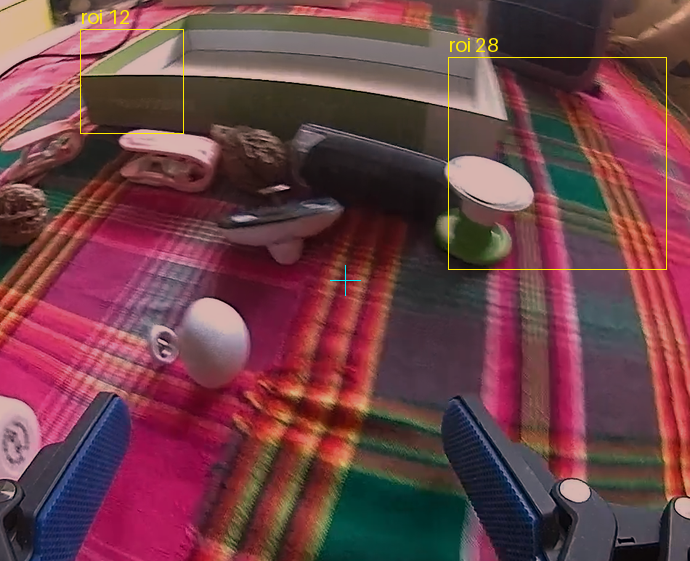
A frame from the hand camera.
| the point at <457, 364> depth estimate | 143 mm. |
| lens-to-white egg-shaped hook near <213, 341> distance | 117 mm. |
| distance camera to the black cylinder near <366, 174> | 181 mm. |
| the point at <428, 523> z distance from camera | 106 mm. |
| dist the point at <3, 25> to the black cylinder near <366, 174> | 553 mm. |
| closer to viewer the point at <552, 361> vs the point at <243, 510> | The point at <243, 510>. |
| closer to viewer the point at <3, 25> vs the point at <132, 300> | The point at <132, 300>. |
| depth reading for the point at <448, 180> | 162 mm. |
